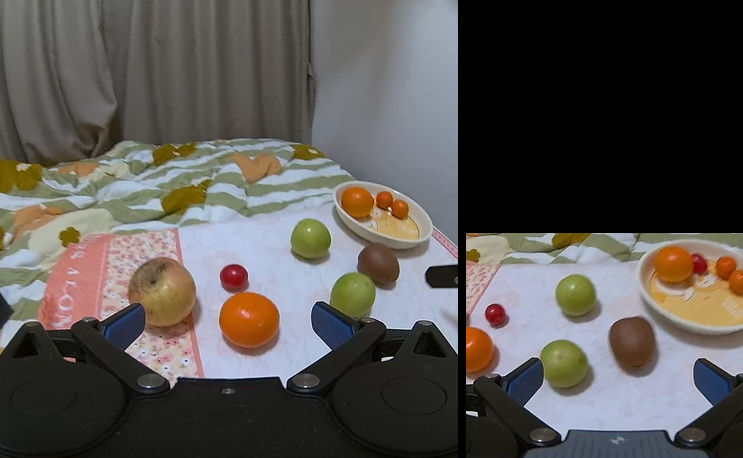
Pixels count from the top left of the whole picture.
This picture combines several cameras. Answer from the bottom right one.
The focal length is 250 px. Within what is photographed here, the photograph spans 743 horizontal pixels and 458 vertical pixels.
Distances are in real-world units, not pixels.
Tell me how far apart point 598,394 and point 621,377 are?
3.1cm

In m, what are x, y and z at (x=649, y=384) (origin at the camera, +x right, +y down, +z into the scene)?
(0.049, 0.044, 0.277)

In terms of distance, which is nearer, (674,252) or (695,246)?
(674,252)

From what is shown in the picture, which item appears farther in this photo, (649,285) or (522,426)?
(649,285)

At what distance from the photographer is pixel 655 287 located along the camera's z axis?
0.362m

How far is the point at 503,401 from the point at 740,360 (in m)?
0.282

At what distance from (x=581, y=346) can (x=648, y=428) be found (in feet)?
0.429

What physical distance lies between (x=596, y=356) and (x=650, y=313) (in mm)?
98

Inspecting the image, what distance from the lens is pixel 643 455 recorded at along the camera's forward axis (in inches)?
2.17

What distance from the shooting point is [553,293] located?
380mm

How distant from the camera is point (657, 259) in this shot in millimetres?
347

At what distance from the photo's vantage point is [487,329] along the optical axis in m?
0.344

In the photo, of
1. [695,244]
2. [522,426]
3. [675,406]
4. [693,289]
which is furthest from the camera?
[695,244]

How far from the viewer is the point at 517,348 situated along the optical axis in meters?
0.320

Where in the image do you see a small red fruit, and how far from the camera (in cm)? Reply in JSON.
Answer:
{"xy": [699, 263], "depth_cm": 36.2}

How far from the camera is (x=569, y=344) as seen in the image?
0.867 ft

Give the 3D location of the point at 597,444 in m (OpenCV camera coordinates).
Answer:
(-0.002, 0.024, 0.059)

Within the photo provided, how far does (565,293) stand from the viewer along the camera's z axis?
12.55 inches
